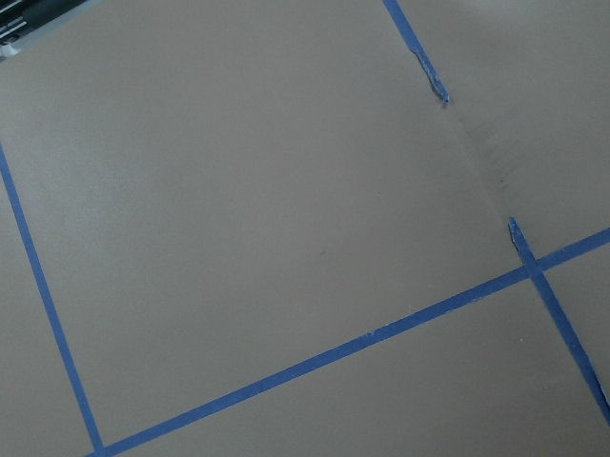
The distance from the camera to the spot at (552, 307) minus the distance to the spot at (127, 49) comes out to -0.094 meters.
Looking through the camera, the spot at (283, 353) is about 0.374 meters away.
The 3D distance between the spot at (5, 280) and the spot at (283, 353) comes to 0.289 meters.
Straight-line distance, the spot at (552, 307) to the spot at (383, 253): 0.132 meters.
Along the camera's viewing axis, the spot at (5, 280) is 0.435 meters out.
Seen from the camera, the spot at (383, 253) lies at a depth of 0.364 meters.
